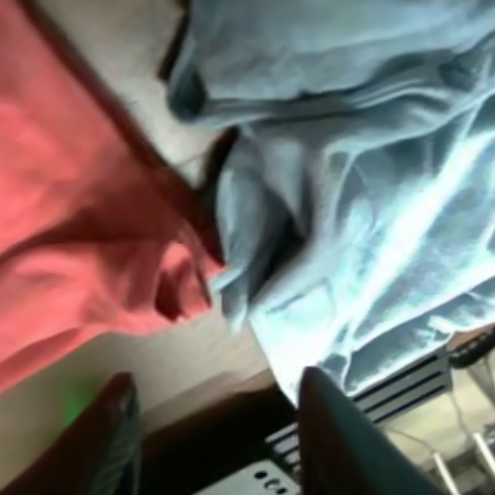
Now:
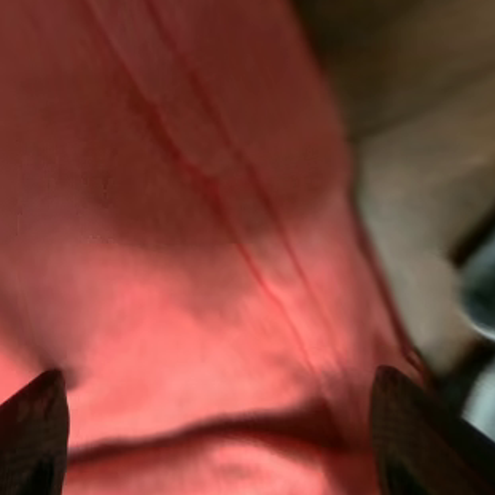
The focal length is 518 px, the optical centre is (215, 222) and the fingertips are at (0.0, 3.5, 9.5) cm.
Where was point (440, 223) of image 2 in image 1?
[144, 50]
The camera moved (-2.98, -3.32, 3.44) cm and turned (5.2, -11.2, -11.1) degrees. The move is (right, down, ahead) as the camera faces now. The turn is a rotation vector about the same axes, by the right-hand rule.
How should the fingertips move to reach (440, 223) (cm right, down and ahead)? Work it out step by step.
Match in image 1: (144, 50)
Lens distortion: small
With the camera's turn undone = (144, 50) rotated by (-5.2, 11.2, 11.1) degrees = (275, 100)
Disparity in x = 275 - 440 = -165 px
Pixels from centre = 275 - 215 = 60 px
Depth = (focal length * move right - pixels from centre * move ahead) / disparity = (518 * (-2.98) - 60 * 3.44) / (-165) = (-1543.64 - 206.4) / (-165) = -1750.04 / (-165) = 10.6 cm
Right of the camera = (x - centre x) * depth / focal length = (440 - 215) * 10.6 / 518 = 4.6 cm
Down from the camera = (y - centre y) * depth / focal length = (223 - 222) * 10.6 / 518 = 0.0 cm
From the fingertips = (right, down, depth) - fingertips = (4.6, 0.0, 10.6) - (0.0, 3.5, 9.5) = (4.6, -3.5, 1.1) cm
Between the fingers? no
